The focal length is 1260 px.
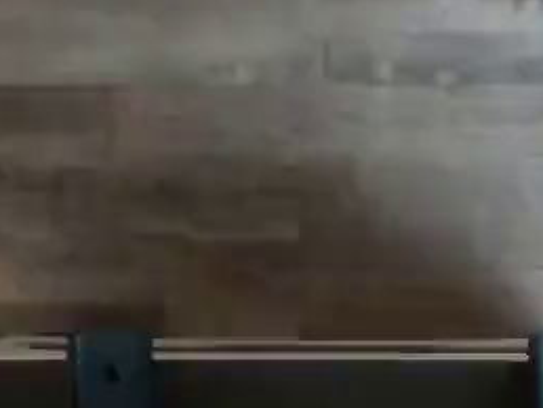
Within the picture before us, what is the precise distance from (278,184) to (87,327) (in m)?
0.19

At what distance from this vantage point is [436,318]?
995 millimetres

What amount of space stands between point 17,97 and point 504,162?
1.268 feet

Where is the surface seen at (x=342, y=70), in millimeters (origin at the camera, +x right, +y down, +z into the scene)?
(56, -105, 996)

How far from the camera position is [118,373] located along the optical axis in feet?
2.11

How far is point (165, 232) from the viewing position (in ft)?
3.28

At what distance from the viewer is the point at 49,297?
3.283 feet

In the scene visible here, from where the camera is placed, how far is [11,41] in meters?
1.00

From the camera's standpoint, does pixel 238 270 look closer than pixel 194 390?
No

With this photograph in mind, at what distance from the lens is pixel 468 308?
0.99 meters

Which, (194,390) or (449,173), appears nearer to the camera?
(194,390)

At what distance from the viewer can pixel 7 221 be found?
3.282ft

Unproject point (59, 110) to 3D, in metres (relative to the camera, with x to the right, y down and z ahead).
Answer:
(-0.168, -0.074, 1.000)

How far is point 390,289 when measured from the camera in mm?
995

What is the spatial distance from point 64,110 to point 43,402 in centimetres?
38.5

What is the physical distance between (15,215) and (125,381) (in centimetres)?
39.2

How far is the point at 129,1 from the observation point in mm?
1001

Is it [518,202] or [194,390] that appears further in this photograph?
[518,202]

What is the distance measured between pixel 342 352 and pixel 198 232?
34.7cm

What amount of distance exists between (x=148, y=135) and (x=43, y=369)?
36.3cm

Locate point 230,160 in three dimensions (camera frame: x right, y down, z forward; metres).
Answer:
(-0.032, -0.034, 0.997)
